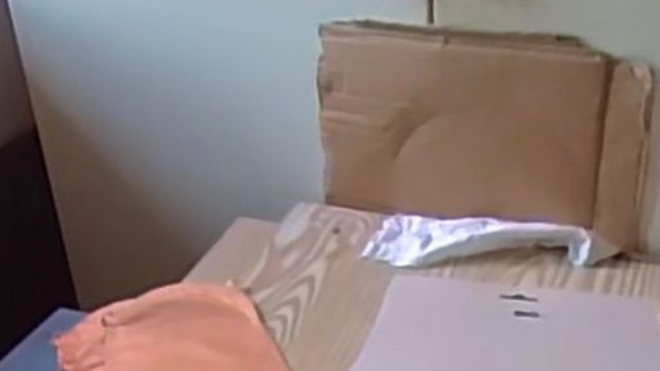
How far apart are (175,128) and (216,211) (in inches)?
4.47

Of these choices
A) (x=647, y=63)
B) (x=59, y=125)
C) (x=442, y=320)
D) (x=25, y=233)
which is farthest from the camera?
(x=25, y=233)

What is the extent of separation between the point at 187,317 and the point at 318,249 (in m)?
0.141

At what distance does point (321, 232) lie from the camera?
90.2 centimetres

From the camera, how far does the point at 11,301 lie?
120.6 centimetres

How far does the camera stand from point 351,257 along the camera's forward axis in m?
0.865

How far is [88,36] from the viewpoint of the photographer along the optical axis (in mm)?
1112

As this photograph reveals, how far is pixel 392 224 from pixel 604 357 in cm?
26.9

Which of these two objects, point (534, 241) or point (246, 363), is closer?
point (246, 363)

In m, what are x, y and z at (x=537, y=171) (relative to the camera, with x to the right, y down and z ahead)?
(0.174, -0.011, 0.851)

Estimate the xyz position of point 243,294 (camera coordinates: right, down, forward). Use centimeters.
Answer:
(-7.2, 9.1, 82.4)

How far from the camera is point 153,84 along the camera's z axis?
3.793 ft

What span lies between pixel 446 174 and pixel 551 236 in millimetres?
108

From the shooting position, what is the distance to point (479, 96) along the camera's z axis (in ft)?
2.758

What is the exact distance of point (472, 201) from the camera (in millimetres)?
889

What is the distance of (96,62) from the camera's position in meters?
1.124

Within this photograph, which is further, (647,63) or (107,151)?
(107,151)

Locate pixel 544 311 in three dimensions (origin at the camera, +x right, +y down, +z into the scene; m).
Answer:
(0.153, 0.090, 0.715)

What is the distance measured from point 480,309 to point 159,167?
57.0 cm

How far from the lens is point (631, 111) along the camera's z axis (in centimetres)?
80.2

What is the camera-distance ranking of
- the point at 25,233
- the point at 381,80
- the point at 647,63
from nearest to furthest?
the point at 647,63 → the point at 381,80 → the point at 25,233

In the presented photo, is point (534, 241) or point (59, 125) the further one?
point (59, 125)

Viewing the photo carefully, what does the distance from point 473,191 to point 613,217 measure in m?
0.119
